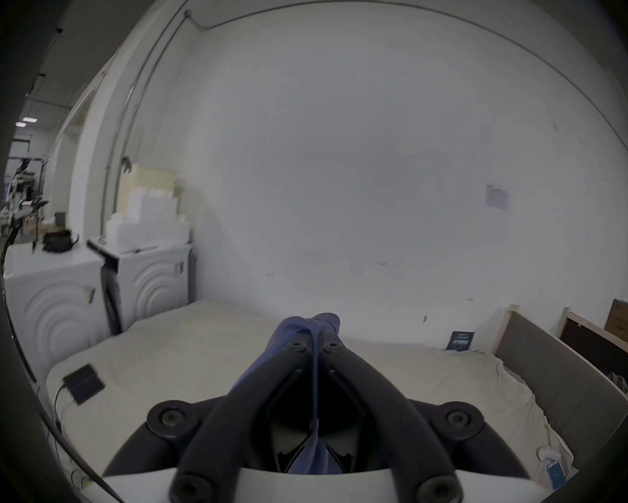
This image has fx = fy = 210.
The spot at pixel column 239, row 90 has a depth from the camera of 1177 mm.
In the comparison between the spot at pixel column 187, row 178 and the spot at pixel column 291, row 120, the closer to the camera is the spot at pixel column 291, row 120.
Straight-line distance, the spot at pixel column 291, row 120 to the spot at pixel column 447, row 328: 1624 mm.
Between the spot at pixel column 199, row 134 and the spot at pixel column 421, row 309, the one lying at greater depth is the spot at pixel column 199, row 134.
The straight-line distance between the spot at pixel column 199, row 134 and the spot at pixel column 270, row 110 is 634 mm.
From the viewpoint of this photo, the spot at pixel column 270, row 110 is 1148 mm away.
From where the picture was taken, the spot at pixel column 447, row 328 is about 1060 mm away.
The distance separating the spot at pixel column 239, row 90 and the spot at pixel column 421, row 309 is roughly 1949 mm.
